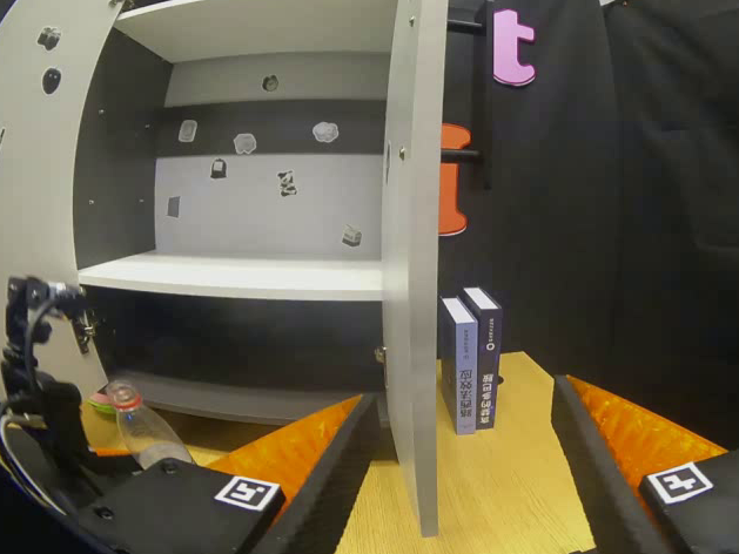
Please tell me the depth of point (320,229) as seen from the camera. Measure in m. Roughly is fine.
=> About 0.73 metres.
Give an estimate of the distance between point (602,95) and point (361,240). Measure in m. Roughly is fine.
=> About 0.82 metres.
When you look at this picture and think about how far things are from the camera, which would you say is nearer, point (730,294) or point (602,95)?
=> Point (730,294).
